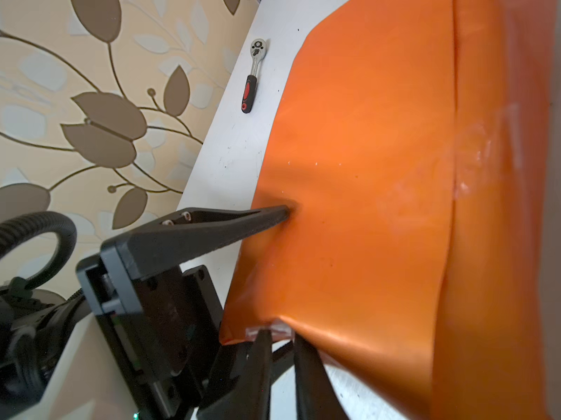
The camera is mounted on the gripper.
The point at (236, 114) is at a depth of 45.5 centimeters.
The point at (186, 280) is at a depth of 15.9 centimeters.
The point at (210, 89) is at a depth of 62.2 centimeters.
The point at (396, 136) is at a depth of 9.4 centimeters.
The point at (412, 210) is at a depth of 8.7 centimeters.
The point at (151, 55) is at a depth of 53.3 centimeters.
